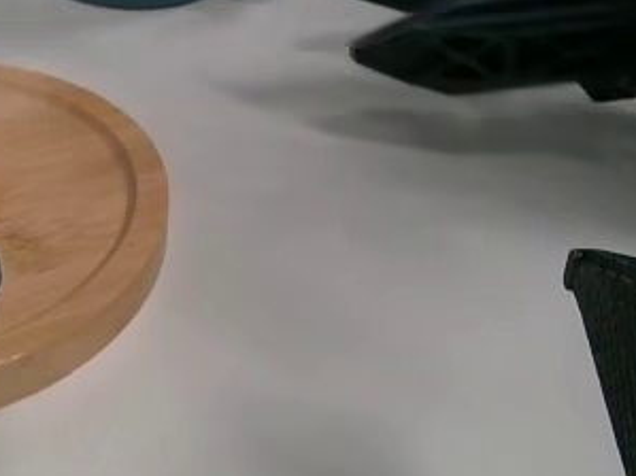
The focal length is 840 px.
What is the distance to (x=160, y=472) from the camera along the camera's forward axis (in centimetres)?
16.1

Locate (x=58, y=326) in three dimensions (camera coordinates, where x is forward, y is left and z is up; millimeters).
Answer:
(170, 54, -18)

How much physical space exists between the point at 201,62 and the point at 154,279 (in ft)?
0.368

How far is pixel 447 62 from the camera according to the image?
0.745 ft

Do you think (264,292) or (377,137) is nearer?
(264,292)

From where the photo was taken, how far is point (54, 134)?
222mm

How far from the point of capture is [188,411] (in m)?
0.174

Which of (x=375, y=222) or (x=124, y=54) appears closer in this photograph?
(x=375, y=222)

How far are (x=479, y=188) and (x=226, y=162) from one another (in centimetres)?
7.3

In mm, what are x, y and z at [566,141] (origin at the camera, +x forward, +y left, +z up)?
(275, -77, 31)

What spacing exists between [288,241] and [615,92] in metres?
0.103

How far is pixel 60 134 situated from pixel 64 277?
57 mm

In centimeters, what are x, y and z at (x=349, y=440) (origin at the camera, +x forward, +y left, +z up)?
(17.4, -0.6, -4.1)

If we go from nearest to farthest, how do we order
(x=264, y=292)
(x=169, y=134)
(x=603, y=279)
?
(x=603, y=279), (x=264, y=292), (x=169, y=134)

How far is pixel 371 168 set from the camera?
249 millimetres

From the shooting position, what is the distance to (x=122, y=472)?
0.524 feet

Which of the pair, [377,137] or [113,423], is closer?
[113,423]

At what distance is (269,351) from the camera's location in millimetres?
190

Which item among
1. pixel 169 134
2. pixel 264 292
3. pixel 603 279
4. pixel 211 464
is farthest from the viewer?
pixel 169 134

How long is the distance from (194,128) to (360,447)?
12.1cm

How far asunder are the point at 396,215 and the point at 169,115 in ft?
0.258

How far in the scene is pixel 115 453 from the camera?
16.3 cm

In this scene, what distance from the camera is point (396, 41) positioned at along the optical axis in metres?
0.224
